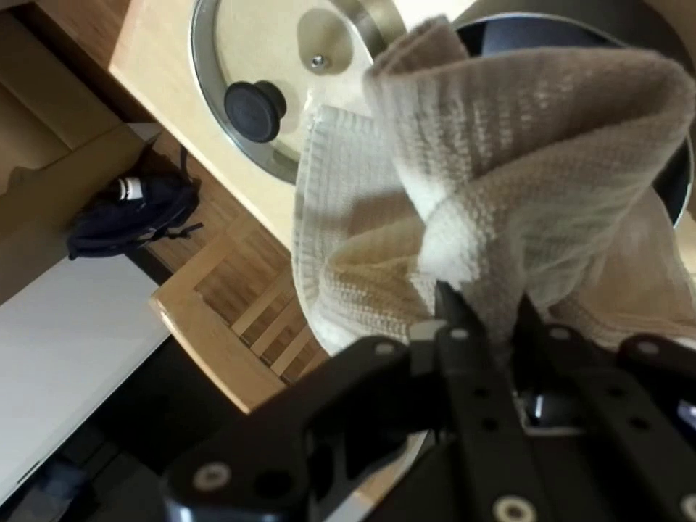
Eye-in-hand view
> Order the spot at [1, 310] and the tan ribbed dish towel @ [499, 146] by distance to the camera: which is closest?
the tan ribbed dish towel @ [499, 146]
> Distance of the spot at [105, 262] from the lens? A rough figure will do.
2.4m
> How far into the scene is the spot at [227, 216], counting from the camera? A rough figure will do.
2.1m
